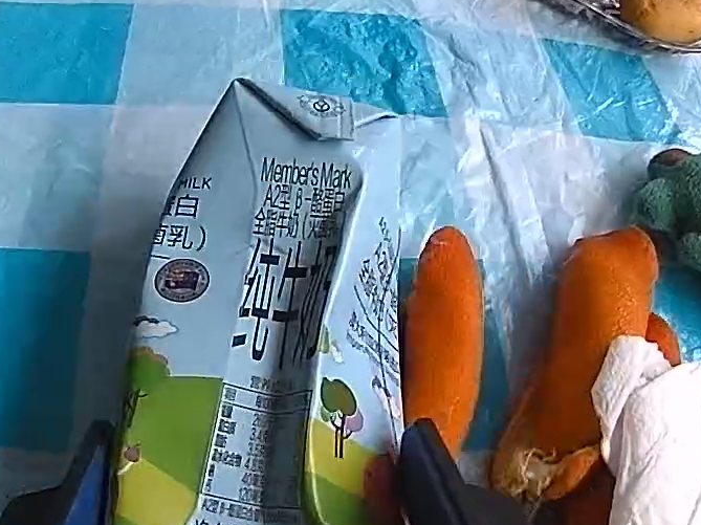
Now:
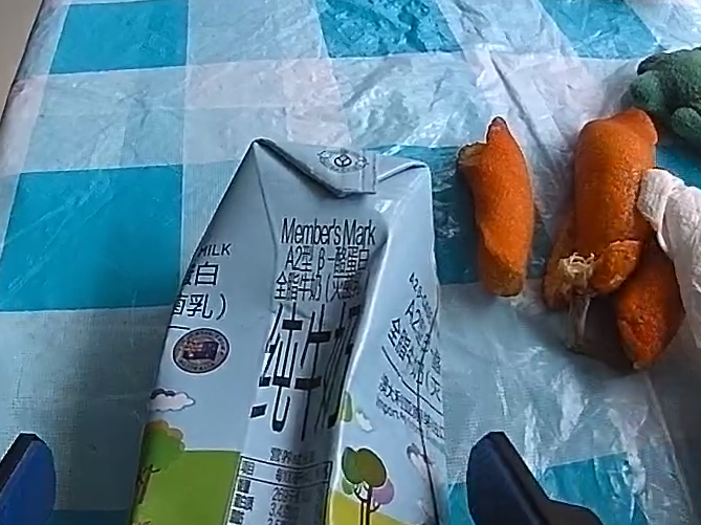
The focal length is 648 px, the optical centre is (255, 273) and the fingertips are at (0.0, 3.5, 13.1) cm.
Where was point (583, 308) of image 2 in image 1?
[532, 509]
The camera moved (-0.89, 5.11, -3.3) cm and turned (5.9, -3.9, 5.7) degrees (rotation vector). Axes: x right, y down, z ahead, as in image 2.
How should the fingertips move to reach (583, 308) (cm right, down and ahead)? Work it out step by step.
Same point in image 1: (532, 509)
Lens distortion: too large to triangulate
Depth by eye ≈ 15.3 cm
Right of the camera ≈ 8.5 cm
Down from the camera ≈ 0.9 cm
Offset = (right, down, depth) - fingertips = (8.5, 0.9, 15.3) - (0.0, 3.5, 13.1) = (8.5, -2.6, 2.2) cm
Between the fingers? no
